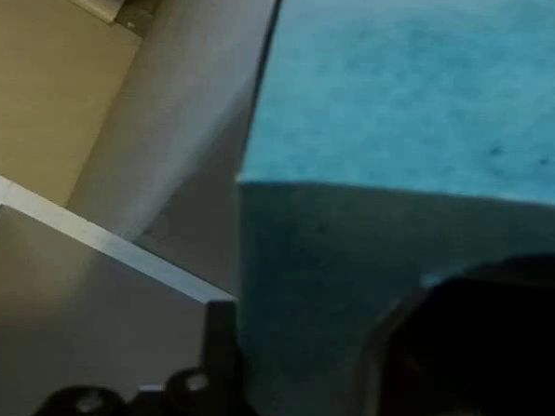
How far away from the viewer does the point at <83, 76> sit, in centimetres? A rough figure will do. Depth: 96 cm.
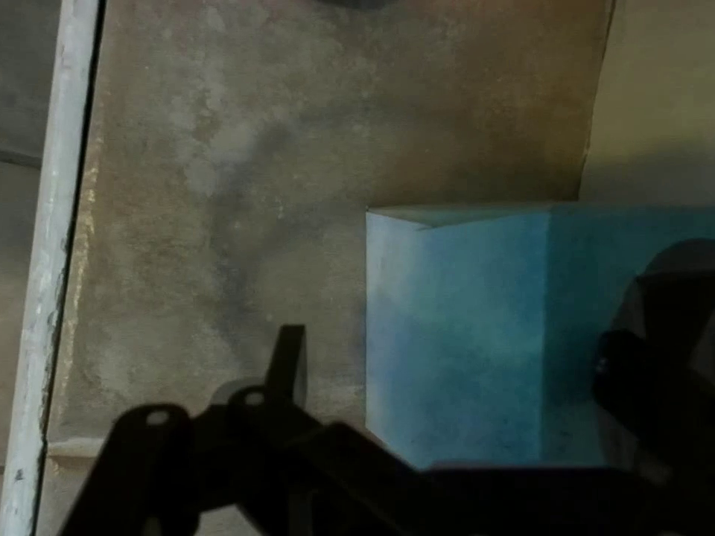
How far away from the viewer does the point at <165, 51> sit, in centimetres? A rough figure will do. Depth: 22 cm.
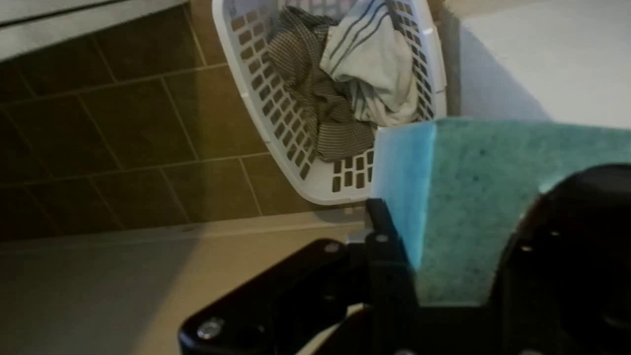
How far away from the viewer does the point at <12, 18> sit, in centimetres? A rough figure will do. Depth: 45 cm.
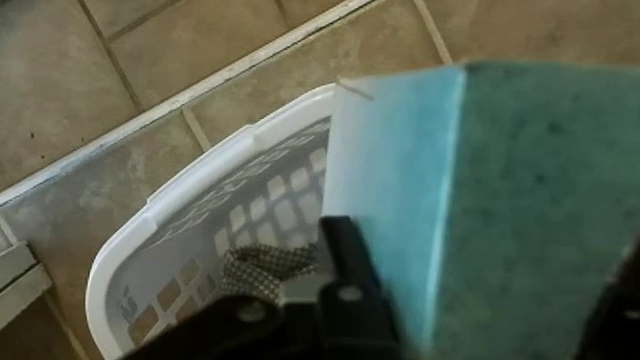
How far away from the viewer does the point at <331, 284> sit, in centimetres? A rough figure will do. Depth: 14 cm.
